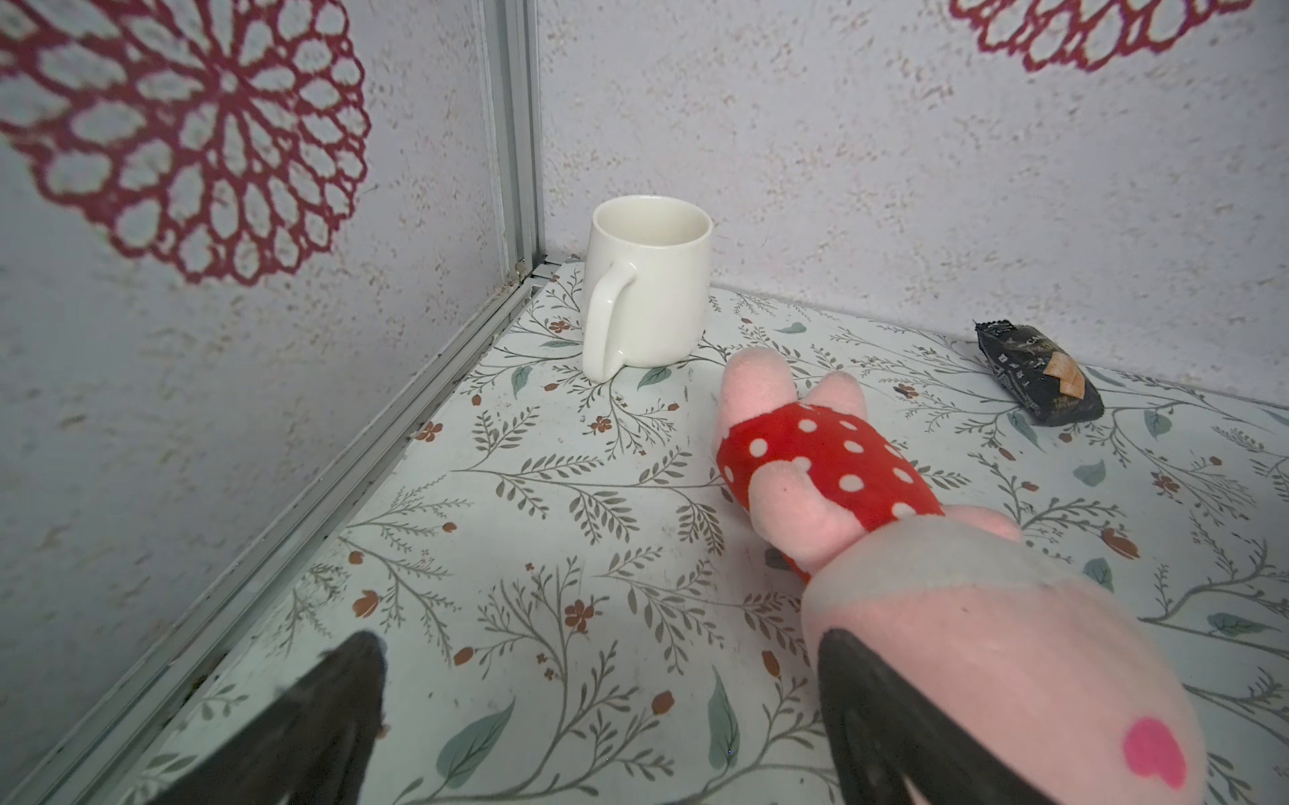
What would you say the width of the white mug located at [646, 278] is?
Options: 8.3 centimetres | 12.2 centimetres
8.3 centimetres
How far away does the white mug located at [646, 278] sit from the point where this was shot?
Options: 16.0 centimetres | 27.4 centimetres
27.4 centimetres
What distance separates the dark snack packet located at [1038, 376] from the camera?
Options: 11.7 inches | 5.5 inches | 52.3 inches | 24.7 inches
11.7 inches
